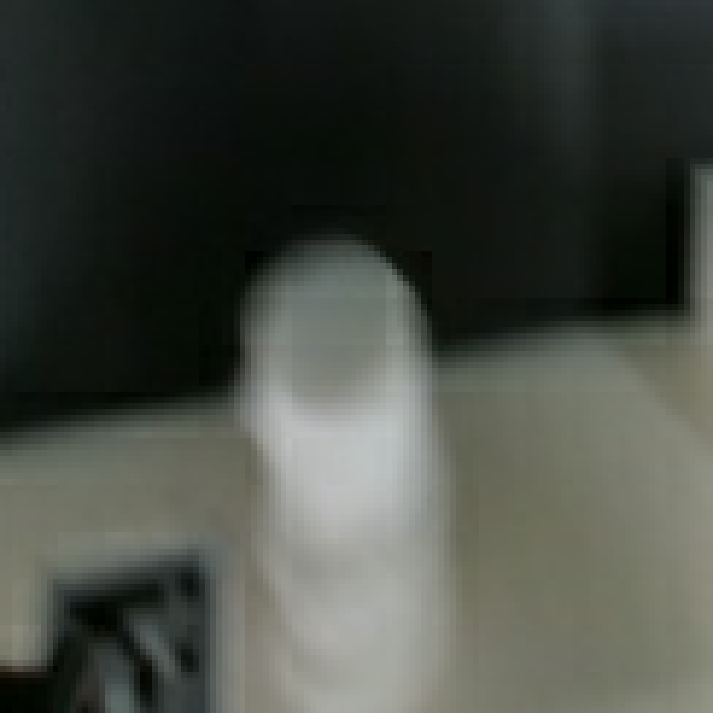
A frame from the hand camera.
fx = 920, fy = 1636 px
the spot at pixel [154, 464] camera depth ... 15 cm
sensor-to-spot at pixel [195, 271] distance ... 15 cm
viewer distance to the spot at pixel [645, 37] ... 15 cm
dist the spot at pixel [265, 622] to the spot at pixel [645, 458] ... 6 cm
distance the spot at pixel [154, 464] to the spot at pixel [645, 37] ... 9 cm
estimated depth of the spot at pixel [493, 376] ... 16 cm
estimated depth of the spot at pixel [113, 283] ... 15 cm
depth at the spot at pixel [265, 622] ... 14 cm
